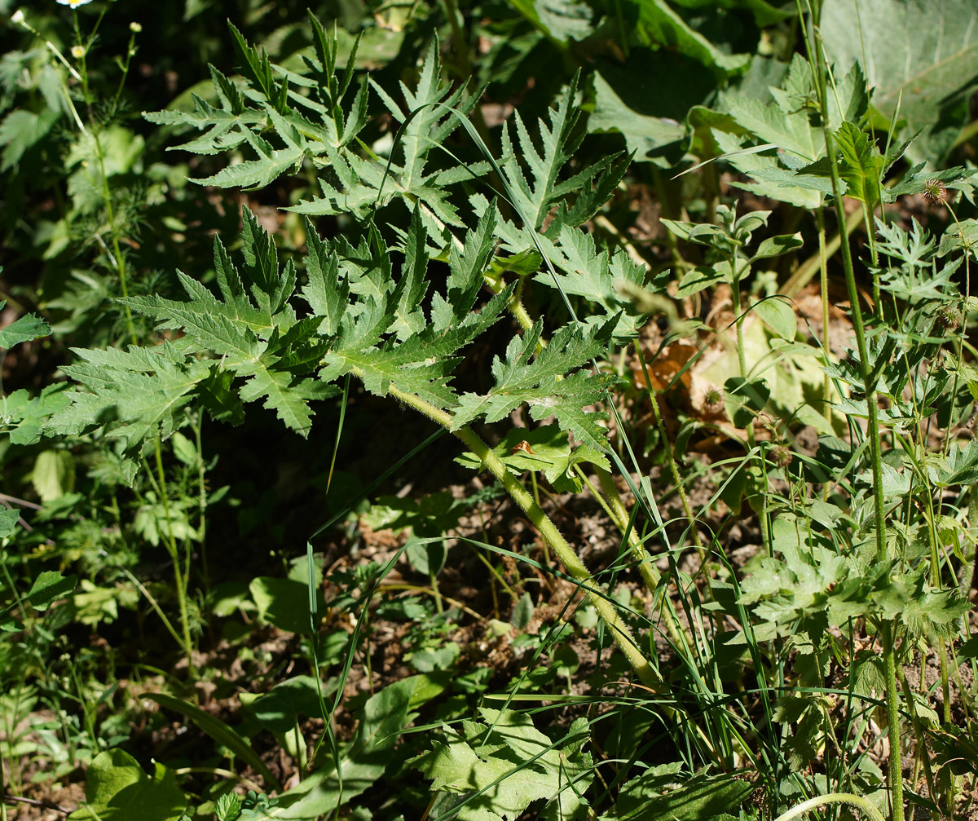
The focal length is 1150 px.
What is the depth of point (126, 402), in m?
0.660
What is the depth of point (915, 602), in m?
0.604
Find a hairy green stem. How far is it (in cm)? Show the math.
Position in the image: (874, 424)
Edge pixels: (816, 13), (898, 817)
Span in pixels = √((898 - 816)² + (817 - 13)²) = 808 px
True span ≈ 44.7 cm
Depth = focal length × true span / span in pixels = 1150 × 44.7 / 808 = 63.6 cm
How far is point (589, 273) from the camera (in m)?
0.777
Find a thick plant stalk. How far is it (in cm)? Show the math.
Position in the image: (544, 532)
Edge pixels: (354, 371), (659, 682)
Span in pixels = √((659 - 354)² + (682 - 371)²) = 436 px
True span ≈ 28.0 cm
Depth = focal length × true span / span in pixels = 1150 × 28.0 / 436 = 73.9 cm
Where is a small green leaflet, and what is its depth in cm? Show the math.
Position in the image: (548, 381)
Edge pixels: (455, 408), (616, 377)
Span in pixels = √((616 - 455)² + (408 - 377)²) = 164 px
True span ≈ 10.0 cm
Depth = focal length × true span / span in pixels = 1150 × 10.0 / 164 = 70.1 cm
